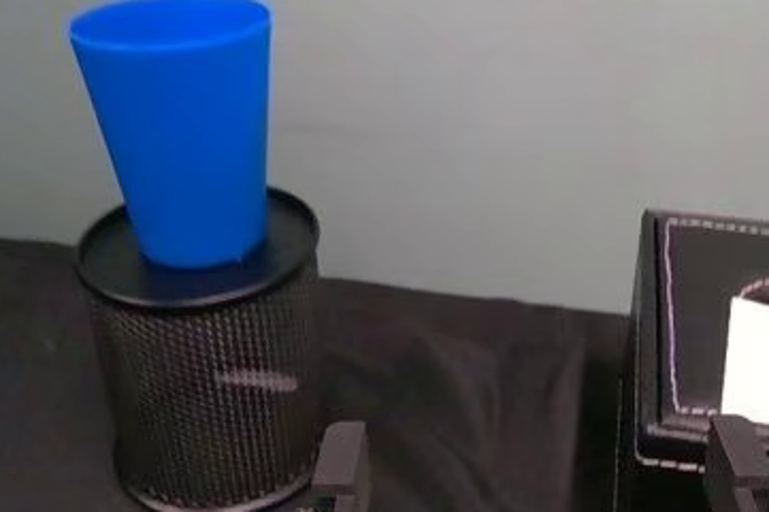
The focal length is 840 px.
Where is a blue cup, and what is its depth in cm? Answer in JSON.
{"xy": [173, 65], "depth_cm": 24.6}
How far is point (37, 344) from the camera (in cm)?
39.2
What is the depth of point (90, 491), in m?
0.317
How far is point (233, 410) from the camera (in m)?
0.288
